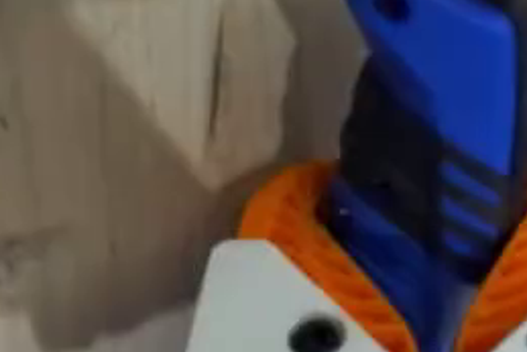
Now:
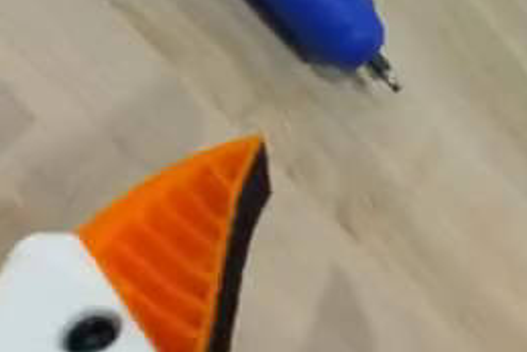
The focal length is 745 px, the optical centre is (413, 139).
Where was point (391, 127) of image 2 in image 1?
hidden
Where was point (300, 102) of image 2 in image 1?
hidden
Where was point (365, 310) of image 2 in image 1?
out of view
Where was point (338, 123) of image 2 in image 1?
hidden
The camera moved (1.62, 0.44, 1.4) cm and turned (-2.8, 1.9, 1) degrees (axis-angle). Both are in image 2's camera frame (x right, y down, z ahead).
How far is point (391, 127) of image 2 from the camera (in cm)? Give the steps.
In image 1: hidden, so can't triangulate
Depth by eye ~ 23.1 cm
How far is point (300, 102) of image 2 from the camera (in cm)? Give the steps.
In image 1: hidden, so can't triangulate
Depth by eye ~ 20.3 cm
